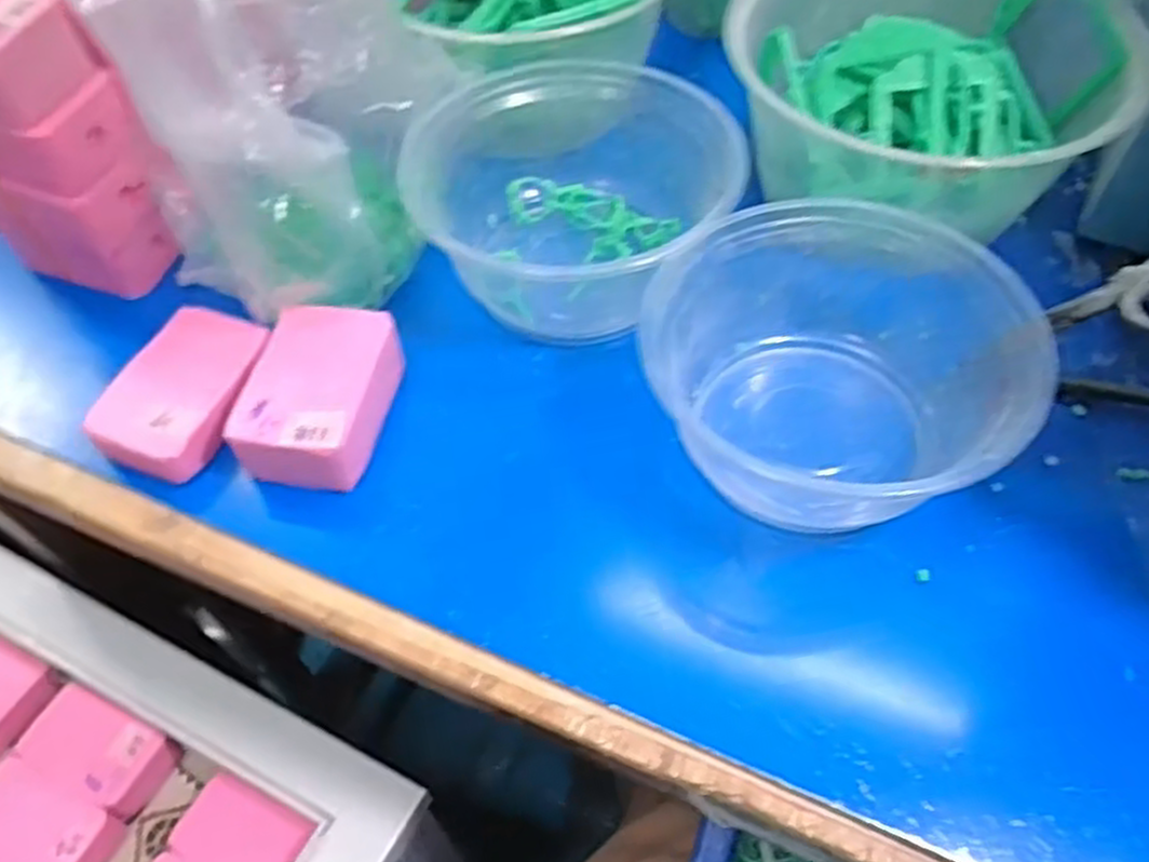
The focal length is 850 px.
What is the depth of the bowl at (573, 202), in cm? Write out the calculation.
Opposite edges: (396, 180), (749, 180)
Actual span ≈ 15.2 cm
Span in the image = 749 - 396 = 353 px
Distance from the camera = focal length * actual span / span in the image = 850 * 15.2 / 353 = 36.6 cm
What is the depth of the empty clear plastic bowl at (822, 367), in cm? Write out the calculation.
Opposite edges: (640, 361), (1058, 361)
Actual span ≈ 15.6 cm
Span in the image = 1058 - 640 = 418 px
Distance from the camera = focal length * actual span / span in the image = 850 * 15.6 / 418 = 31.7 cm
